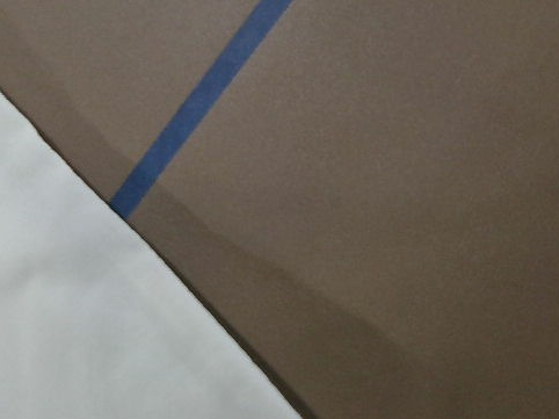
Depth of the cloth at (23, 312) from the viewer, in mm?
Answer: 196 mm from the camera.
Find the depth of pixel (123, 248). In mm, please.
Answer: Estimated at 191 mm.
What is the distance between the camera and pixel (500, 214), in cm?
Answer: Approximately 16.0 cm.
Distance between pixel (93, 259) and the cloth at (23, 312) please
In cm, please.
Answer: Roughly 3.3 cm in a straight line.
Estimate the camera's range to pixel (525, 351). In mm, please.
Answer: I'd say 155 mm.
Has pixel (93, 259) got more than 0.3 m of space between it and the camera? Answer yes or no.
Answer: No
